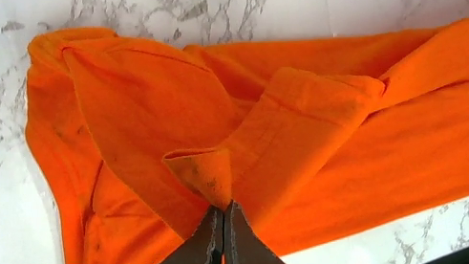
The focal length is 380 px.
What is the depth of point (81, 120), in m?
0.27
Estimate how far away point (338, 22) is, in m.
0.32
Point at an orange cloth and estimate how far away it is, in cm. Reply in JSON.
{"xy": [338, 137], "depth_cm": 25.0}
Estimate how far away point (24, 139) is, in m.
0.27
